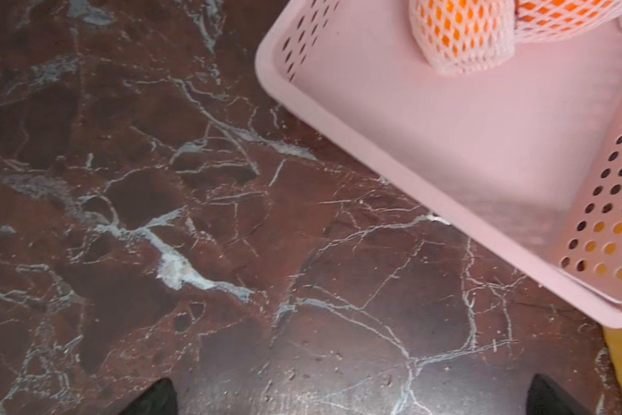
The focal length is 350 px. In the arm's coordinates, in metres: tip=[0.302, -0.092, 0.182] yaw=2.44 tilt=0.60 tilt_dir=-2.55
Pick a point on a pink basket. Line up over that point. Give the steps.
Pink basket: at (553, 151)
Spot straight below the gripper: (308, 288)
Offset right in the picture ≈ 0.200 m
Offset up in the picture ≈ 0.100 m
Picture right, in the arm's axes = (cos(yaw), sin(yaw)) = (cos(2.44), sin(2.44)) = (-0.764, 0.645)
Picture up, in the arm's axes = (-sin(yaw), cos(yaw)) = (-0.645, -0.764)
Move = offset right · picture right + offset up · picture up = 0.200 · (-0.764, 0.645) + 0.100 · (-0.645, -0.764) = (-0.217, 0.053) m
Goal = tip + move = (0.302, -0.092) + (-0.217, 0.053) = (0.085, -0.039) m
Length of the move = √((-0.217)² + 0.053²) = 0.223 m
Lined up before the move (within 0.02 m)? 0.223 ≥ 0.02, so no
